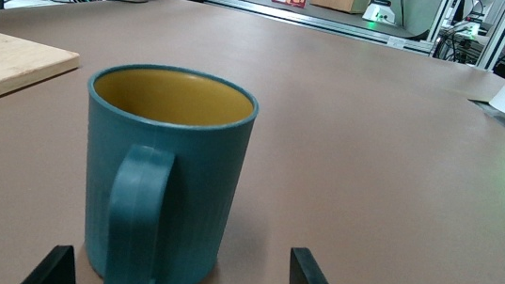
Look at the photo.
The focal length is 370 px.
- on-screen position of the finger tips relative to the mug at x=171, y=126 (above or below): below
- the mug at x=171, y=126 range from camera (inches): 6
